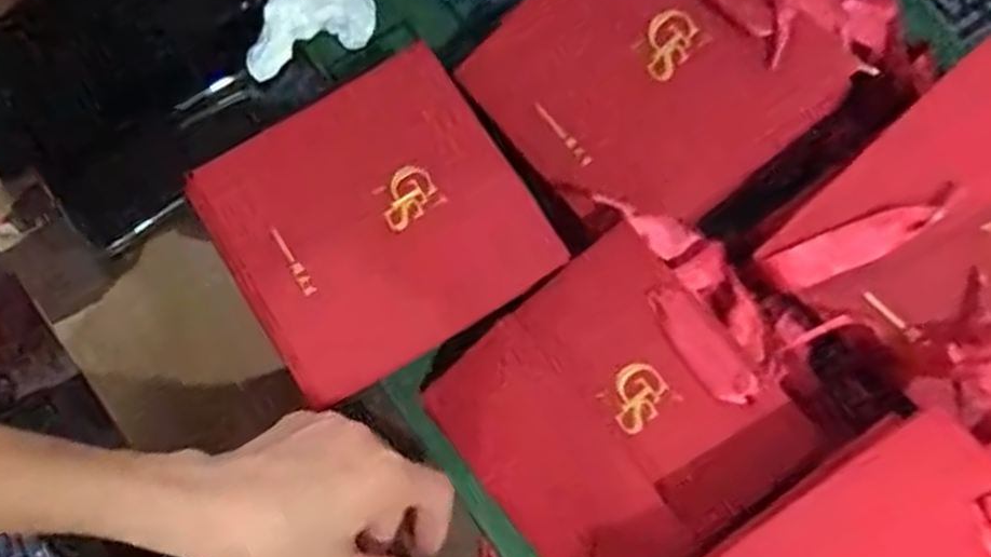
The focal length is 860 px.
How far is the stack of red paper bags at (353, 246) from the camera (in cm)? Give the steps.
Edge pixels: (246, 300), (503, 152)
Real size ≈ 15.2 cm
Apparent size = sqrt((503 - 246)^2 + (300 - 152)^2) = 297 px
Depth = focal length * real size / apparent size = 860 * 15.2 / 297 = 44.0 cm
